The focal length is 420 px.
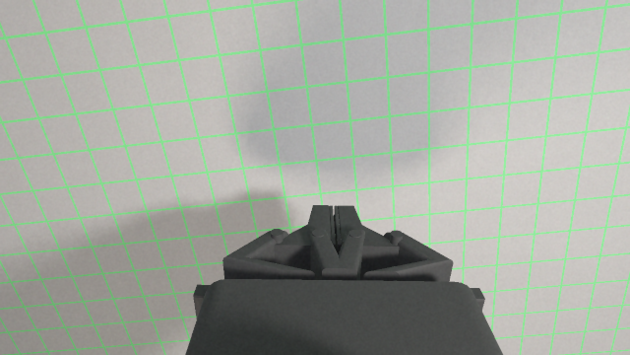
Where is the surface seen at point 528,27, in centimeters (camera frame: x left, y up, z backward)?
(-9.9, 7.0, -19.5)

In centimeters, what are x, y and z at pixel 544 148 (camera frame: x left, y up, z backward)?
(-12.1, 1.5, -22.1)

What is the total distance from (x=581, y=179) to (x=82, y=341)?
1.074 ft

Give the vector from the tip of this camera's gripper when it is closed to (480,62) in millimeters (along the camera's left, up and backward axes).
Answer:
(-73, 77, -22)

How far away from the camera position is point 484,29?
19.6 centimetres

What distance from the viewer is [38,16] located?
0.196 meters

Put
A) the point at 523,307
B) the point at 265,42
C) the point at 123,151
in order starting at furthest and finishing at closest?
1. the point at 523,307
2. the point at 123,151
3. the point at 265,42

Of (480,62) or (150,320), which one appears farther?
(150,320)

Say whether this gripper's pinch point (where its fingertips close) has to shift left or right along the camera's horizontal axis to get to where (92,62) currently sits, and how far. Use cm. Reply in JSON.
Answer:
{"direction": "left", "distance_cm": 11.7}

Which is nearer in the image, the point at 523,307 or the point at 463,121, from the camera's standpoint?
the point at 463,121

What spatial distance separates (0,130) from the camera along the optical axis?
22.0 cm

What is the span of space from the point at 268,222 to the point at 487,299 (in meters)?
0.147

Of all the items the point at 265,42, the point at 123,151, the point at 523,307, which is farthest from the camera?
the point at 523,307

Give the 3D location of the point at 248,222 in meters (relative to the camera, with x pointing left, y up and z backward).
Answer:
(0.038, -0.026, -0.242)

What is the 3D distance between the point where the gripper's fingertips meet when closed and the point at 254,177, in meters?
0.068

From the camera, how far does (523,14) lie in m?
0.193

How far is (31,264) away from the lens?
257mm

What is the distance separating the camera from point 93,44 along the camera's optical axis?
201mm

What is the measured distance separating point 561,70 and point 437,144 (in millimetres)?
67

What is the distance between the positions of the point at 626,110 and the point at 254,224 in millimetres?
204

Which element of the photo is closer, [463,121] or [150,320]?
[463,121]

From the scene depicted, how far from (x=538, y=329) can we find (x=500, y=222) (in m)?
0.091

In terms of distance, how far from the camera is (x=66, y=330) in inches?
11.02

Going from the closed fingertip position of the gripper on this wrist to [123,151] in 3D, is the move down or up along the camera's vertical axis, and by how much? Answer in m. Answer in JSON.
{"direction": "up", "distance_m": 0.036}

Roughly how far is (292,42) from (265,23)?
0.61 inches

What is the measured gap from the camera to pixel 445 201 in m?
0.235

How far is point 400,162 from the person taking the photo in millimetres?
225
